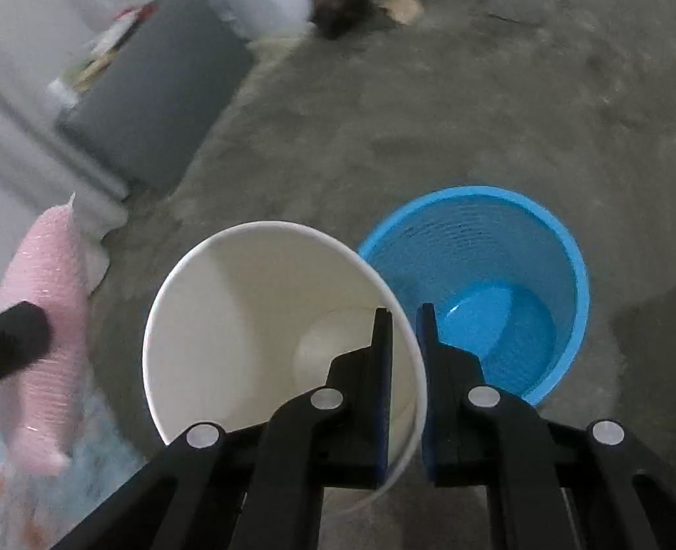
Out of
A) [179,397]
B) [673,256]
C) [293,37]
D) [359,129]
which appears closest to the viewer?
[179,397]

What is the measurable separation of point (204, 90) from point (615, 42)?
1.132m

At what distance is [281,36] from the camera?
1191 millimetres

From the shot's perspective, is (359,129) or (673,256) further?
(359,129)

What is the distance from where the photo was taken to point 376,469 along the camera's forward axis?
70mm

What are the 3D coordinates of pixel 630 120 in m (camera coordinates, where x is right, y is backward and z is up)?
(0.503, -0.529, 0.259)

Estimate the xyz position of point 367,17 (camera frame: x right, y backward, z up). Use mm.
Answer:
(64, -1035, 766)

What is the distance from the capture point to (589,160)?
549mm

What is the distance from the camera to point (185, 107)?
3.553 ft

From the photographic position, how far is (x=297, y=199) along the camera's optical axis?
85.2cm

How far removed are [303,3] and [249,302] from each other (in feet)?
4.393

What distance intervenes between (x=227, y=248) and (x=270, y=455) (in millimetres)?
74

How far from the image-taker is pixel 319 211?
804mm

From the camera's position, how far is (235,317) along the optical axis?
14.1 cm

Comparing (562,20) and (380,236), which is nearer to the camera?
(380,236)

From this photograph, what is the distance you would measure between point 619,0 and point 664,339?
80.5cm

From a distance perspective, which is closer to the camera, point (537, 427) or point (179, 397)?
point (537, 427)

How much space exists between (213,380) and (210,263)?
0.135 feet

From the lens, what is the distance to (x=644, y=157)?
19.54 inches

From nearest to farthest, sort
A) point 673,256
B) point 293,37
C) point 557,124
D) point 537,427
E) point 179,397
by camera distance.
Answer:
point 537,427 → point 179,397 → point 673,256 → point 557,124 → point 293,37

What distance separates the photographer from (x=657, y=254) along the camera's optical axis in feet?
1.455

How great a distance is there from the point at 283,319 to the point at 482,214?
13.03 inches

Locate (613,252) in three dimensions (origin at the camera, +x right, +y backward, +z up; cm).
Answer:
(39.2, -48.4, 2.3)
